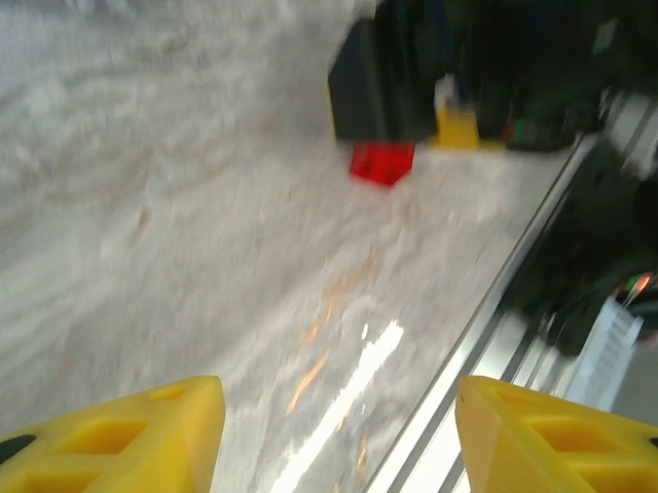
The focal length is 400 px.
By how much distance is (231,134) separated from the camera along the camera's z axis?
0.257m

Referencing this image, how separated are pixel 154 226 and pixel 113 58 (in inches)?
4.35

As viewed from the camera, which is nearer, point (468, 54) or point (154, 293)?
point (468, 54)

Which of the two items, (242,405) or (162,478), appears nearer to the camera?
(162,478)

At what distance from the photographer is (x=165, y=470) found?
65mm

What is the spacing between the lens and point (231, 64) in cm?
26.9

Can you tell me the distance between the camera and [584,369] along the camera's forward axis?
30.2 cm

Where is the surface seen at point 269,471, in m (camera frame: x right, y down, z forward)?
(-0.035, 0.122, 0.217)

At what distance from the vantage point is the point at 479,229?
301 mm

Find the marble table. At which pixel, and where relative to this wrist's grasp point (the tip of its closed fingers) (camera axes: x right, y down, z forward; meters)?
(154, 226), offset (-0.104, -0.047, 0.136)

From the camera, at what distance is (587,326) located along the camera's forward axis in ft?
0.980

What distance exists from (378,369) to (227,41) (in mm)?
239

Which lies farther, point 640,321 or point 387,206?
point 640,321

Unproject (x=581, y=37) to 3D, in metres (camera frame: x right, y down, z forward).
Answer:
(0.081, -0.069, 0.131)

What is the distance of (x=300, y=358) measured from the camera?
237mm

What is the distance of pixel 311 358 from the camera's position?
0.784 feet

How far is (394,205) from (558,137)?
12.0cm

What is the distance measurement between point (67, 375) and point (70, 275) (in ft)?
0.166
